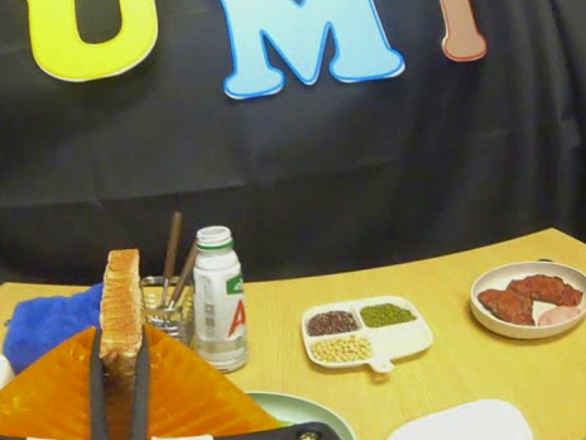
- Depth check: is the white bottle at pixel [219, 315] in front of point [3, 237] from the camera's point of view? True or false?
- True
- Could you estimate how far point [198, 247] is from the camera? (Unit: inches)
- 17.2 inches, roughly.
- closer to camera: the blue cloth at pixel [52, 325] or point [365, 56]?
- The blue cloth at pixel [52, 325] is closest.
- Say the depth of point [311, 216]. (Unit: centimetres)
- It's roughly 80.9 centimetres from the lens.
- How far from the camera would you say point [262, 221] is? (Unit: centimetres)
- Around 79.9 centimetres.
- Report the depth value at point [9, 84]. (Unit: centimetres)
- Maybe 65.1 centimetres.
